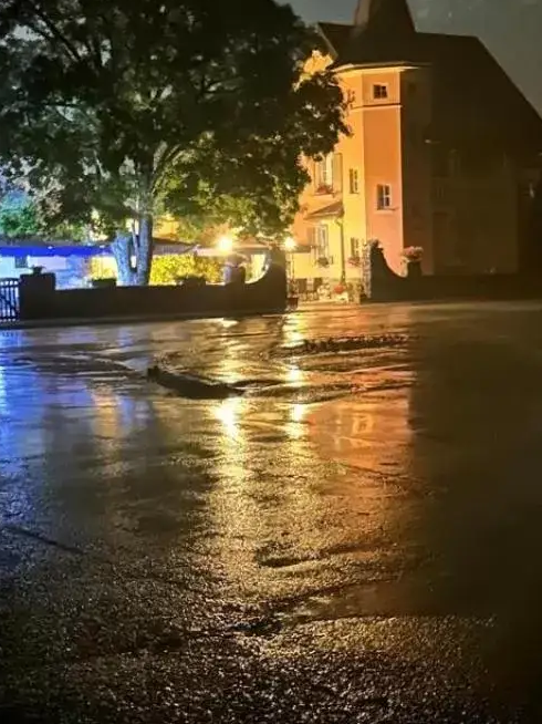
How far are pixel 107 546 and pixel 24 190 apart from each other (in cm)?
3792

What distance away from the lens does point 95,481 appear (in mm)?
11188

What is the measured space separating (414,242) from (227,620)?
5134cm

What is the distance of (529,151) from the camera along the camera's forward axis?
61.7m

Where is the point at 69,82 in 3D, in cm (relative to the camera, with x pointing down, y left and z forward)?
(-868, 627, 4207)

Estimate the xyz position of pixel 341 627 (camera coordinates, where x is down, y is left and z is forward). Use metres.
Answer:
(1.26, -0.33, 6.46)

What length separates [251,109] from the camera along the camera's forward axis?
43.9 metres

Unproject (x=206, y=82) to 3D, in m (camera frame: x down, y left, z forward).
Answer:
(-9.03, 2.09, 43.74)

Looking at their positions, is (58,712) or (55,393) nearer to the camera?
(58,712)

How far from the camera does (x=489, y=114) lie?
2469 inches

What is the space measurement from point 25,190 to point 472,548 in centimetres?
3860

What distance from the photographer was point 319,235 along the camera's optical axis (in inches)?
2457

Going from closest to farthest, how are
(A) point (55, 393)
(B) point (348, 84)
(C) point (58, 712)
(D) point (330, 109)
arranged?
(C) point (58, 712), (A) point (55, 393), (D) point (330, 109), (B) point (348, 84)

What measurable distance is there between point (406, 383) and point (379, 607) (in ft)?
38.6

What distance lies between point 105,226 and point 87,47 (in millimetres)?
5770

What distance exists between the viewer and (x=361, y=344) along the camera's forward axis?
26.1 meters

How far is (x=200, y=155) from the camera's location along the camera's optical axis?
1727 inches

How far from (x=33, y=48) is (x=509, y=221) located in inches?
1021

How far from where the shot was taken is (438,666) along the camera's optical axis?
19.0 feet

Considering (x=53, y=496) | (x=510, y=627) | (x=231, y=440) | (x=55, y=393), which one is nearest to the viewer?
(x=510, y=627)

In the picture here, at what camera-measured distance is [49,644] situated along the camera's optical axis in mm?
6345

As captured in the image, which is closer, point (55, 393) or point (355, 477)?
point (355, 477)

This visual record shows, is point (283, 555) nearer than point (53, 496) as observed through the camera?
Yes
